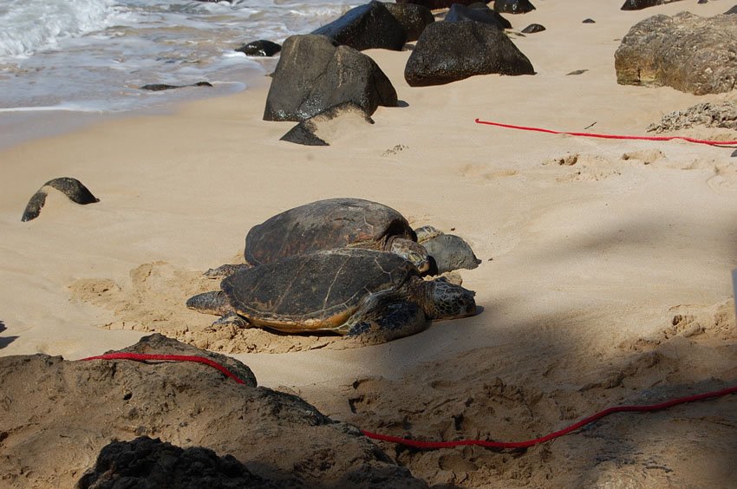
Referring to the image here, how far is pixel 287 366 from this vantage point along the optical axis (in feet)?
12.5

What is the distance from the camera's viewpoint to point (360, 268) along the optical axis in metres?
4.41

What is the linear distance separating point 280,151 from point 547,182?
2.78 metres

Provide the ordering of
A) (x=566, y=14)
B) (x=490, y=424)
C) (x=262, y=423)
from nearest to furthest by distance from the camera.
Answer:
(x=262, y=423)
(x=490, y=424)
(x=566, y=14)

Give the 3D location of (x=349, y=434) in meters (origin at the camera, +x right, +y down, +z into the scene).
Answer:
(-0.06, 0.58, 2.36)

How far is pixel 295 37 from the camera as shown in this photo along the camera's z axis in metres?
9.68

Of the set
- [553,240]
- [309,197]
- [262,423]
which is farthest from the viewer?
[309,197]

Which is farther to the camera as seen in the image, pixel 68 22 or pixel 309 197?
pixel 68 22

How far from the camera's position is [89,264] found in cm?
540

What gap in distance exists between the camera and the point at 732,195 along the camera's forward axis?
5383 mm

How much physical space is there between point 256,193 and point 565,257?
296 centimetres

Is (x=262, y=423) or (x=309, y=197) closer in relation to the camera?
(x=262, y=423)

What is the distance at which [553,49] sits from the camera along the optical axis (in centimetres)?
1245

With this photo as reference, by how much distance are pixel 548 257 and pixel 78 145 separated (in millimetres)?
5505

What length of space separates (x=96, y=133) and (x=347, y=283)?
17.6ft

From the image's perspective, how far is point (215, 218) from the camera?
626 centimetres

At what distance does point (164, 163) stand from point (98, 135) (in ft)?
4.80

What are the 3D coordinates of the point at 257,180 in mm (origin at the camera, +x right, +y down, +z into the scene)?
(-1007, -581, 6984)

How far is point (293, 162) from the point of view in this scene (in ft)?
24.1

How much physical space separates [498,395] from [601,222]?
2.49 metres

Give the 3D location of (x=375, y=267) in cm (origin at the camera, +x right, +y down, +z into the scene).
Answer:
(4, 13, 445)

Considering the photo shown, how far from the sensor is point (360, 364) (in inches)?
149

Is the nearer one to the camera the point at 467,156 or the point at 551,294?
the point at 551,294
